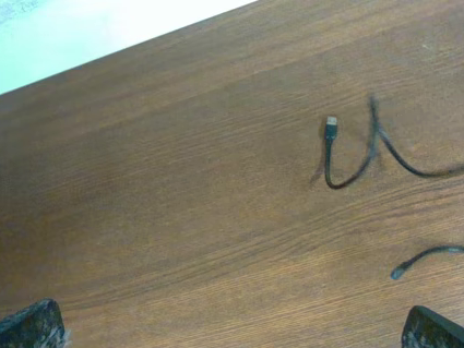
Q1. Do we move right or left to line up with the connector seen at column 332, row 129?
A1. Right.

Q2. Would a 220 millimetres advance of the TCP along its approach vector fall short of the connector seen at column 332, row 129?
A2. Yep.

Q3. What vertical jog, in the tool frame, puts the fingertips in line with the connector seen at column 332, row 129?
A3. Down 53 millimetres.

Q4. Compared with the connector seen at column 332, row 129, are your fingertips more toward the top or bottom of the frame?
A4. Bottom.

